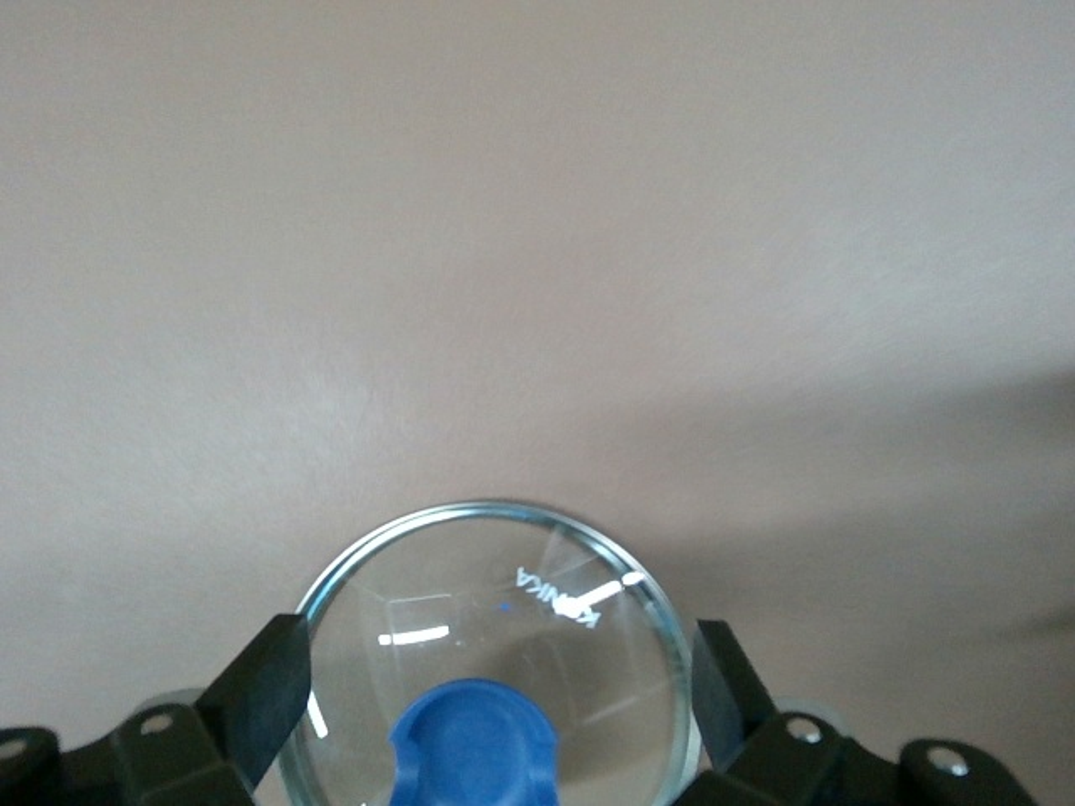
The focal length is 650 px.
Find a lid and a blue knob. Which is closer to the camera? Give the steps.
Lid: pixel (504, 607), depth ≈ 26.6 cm
Blue knob: pixel (476, 744), depth ≈ 21.6 cm
Depths: 21.6 < 26.6
Answer: blue knob
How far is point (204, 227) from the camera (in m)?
0.273
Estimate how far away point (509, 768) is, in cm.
21.5
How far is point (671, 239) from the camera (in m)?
0.269
